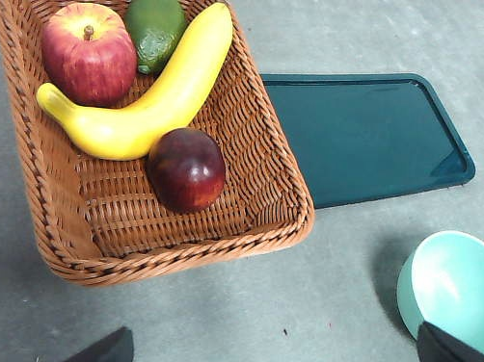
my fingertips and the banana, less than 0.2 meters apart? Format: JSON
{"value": false}
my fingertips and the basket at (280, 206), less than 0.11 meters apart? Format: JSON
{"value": false}
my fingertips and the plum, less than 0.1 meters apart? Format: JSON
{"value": false}
